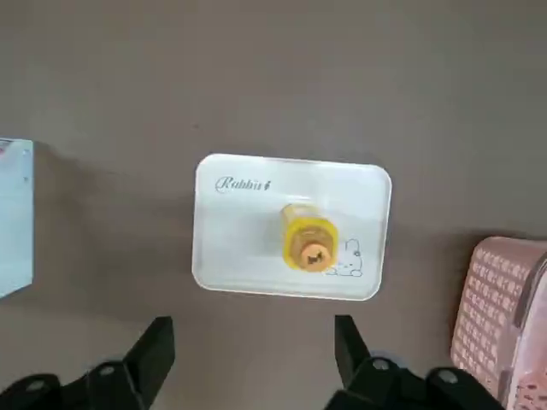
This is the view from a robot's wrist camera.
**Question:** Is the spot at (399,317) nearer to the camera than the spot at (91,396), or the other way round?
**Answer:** the spot at (91,396)

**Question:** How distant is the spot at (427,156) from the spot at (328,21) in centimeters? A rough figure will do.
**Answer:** 26 centimetres

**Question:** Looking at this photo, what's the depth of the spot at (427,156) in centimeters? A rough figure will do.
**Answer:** 52 centimetres

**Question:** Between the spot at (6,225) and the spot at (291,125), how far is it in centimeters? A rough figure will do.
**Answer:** 45 centimetres

